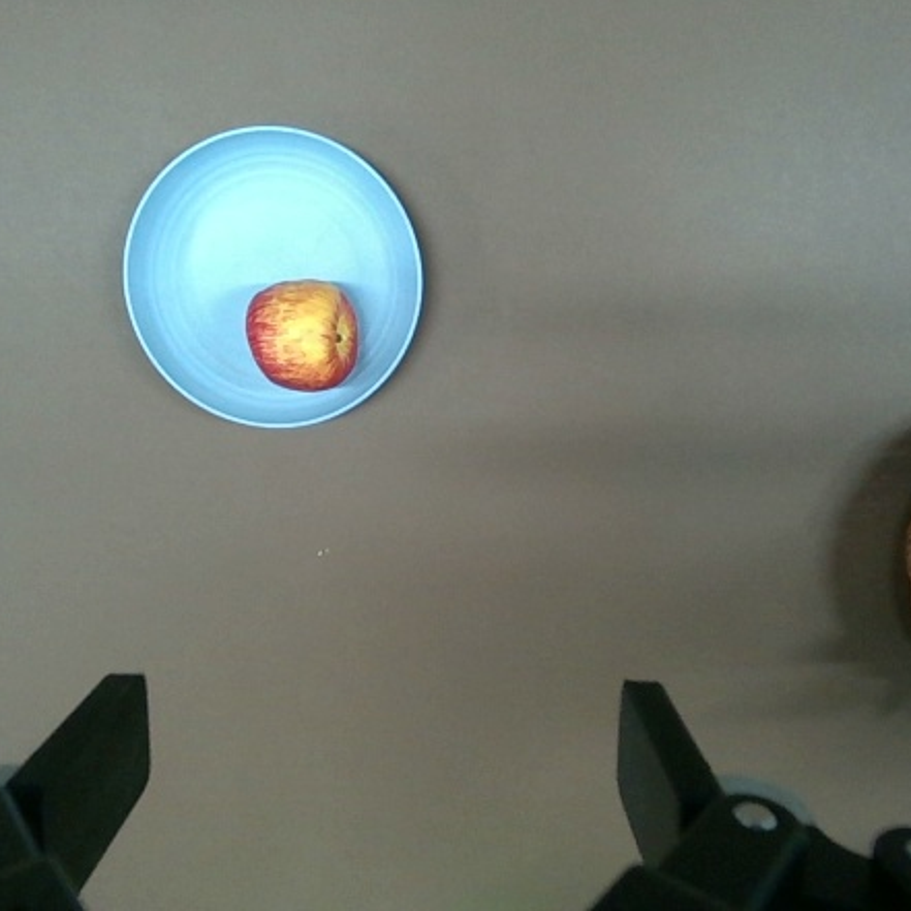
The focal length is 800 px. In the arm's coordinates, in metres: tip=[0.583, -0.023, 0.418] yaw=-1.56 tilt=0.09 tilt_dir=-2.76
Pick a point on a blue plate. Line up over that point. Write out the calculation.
Blue plate: at (261, 207)
Going straight down, the gripper lands at: (403, 411)
Gap right in the picture ~ -0.092 m
Gap up in the picture ~ 0.144 m
Picture right, in the arm's axes = (cos(yaw), sin(yaw)) = (cos(-1.56), sin(-1.56)) = (0.011, -1.000)
Picture up, in the arm's axes = (-sin(yaw), cos(yaw)) = (1.000, 0.011)
Move = gap right * picture right + gap up * picture up = -0.092 * (0.011, -1.000) + 0.144 * (1.000, 0.011) = (0.143, 0.094) m
Target = tip + move = (0.583, -0.023) + (0.143, 0.094) = (0.726, 0.071) m
Distance to move = sqrt(0.143**2 + 0.094**2) = 0.171 m
Lined up to begin with (within 0.02 m)? 0.171 >= 0.02, so no
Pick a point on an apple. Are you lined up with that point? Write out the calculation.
Apple: at (302, 341)
Going straight down, the gripper lands at: (403, 411)
Gap right in the picture ~ -0.060 m
Gap up in the picture ~ 0.057 m
Picture right, in the arm's axes = (cos(yaw), sin(yaw)) = (cos(-1.56), sin(-1.56)) = (0.011, -1.000)
Picture up, in the arm's axes = (-sin(yaw), cos(yaw)) = (1.000, 0.011)
Move = gap right * picture right + gap up * picture up = -0.060 * (0.011, -1.000) + 0.057 * (1.000, 0.011) = (0.056, 0.061) m
Target = tip + move = (0.583, -0.023) + (0.056, 0.061) = (0.639, 0.038) m
Distance to move = sqrt(0.056**2 + 0.061**2) = 0.083 m
Lined up (within 0.02 m)? 0.083 >= 0.02, so no
